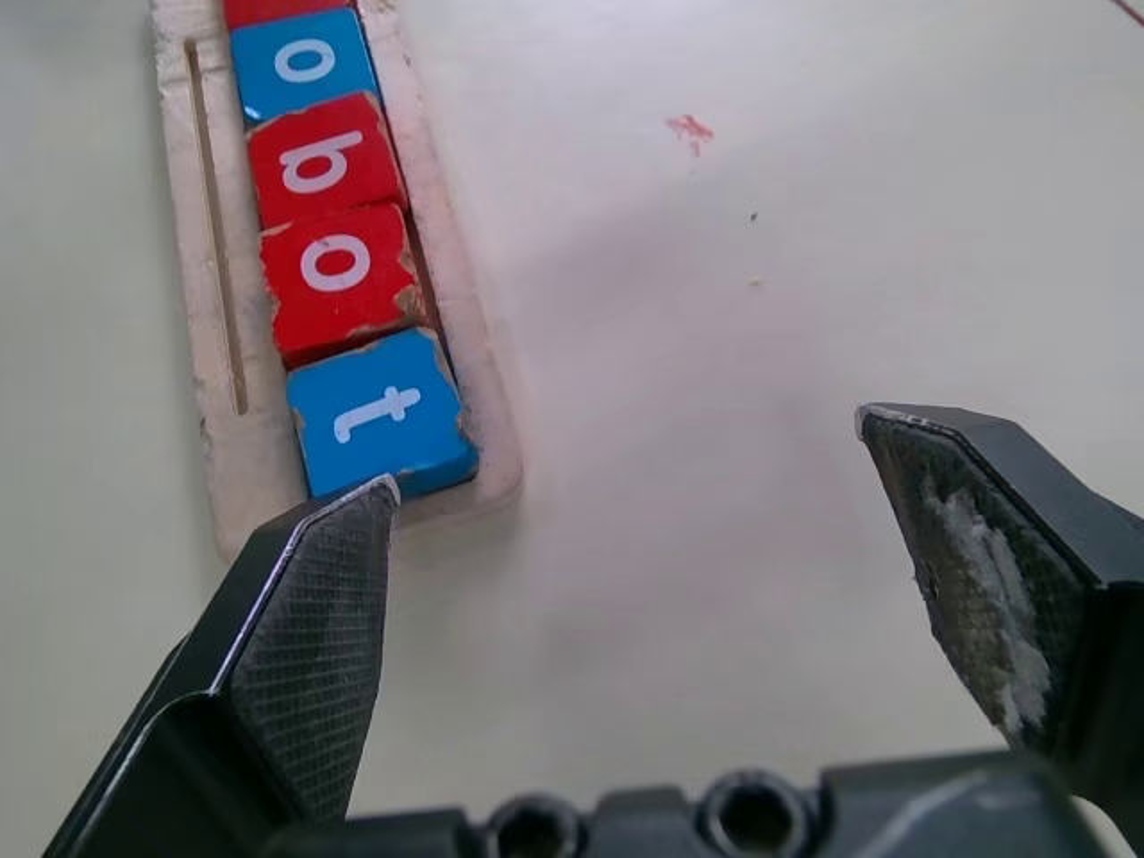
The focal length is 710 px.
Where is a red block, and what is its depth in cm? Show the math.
Pixel: (324, 159)
Opposite edges: (252, 174), (391, 147)
Size in pixels = sqrt((391 - 252)^2 + (174 - 147)^2) = 142 px
Actual size ≈ 3.0 cm
Distance = focal length * actual size / size in pixels = 710 * 3.0 / 142 = 15.0 cm
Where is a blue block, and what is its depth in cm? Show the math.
Pixel: (376, 406)
Opposite edges: (302, 450), (458, 398)
Size in pixels = sqrt((458 - 302)^2 + (450 - 398)^2) = 164 px
Actual size ≈ 3.1 cm
Distance = focal length * actual size / size in pixels = 710 * 3.1 / 164 = 13.4 cm
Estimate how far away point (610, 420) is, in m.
0.145
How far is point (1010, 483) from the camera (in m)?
0.068
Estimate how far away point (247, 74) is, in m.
0.159
